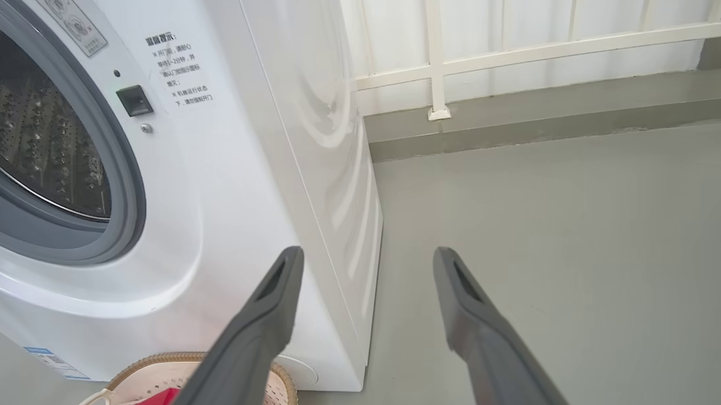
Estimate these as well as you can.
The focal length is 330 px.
distance the surface at [638, 390] and the low kerb seen at [531, 97]
A. 1017 millimetres
B. 2016 millimetres

A

the low kerb seen at [531, 97] vs the surface at [691, 325], which is further away
A. the surface at [691, 325]
B. the low kerb seen at [531, 97]

B

Which lies at a shorter distance from the camera: the surface at [638, 390] or the surface at [505, 67]?
A. the surface at [505, 67]
B. the surface at [638, 390]

B

What's the camera depth reading for the surface at [618, 98]?
A. 1045 millimetres
B. 1999 millimetres
C. 285 millimetres
D. 546 millimetres

A

Is the surface at [446, 149] in excess of 600 millimetres from the lens?
A. Yes
B. No

A

The surface at [384, 31] or the surface at [262, 184], farther from camera?
A. the surface at [384, 31]
B. the surface at [262, 184]

A

Determine the distance from the surface at [446, 149] to the surface at [505, 67].
A. 695 millimetres
B. 388 millimetres

B

